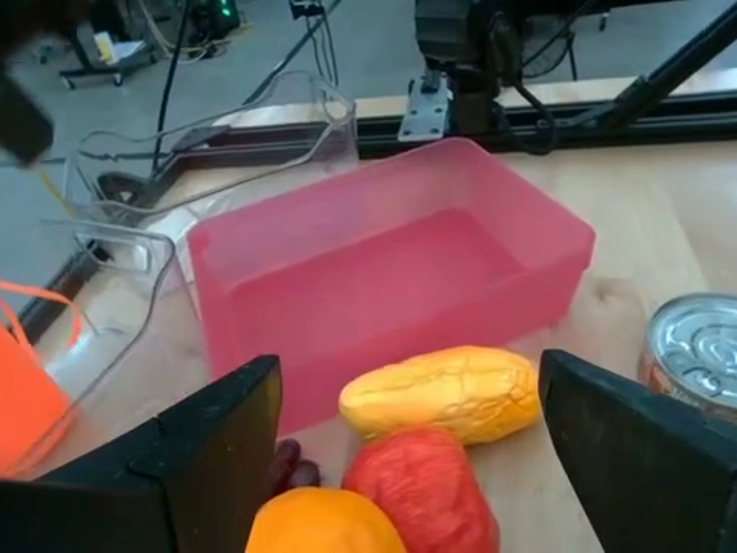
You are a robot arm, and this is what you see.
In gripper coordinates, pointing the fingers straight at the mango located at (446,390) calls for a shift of 0.033 m to the right and 0.089 m down.
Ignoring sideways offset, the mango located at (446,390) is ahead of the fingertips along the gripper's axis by 0.131 m.
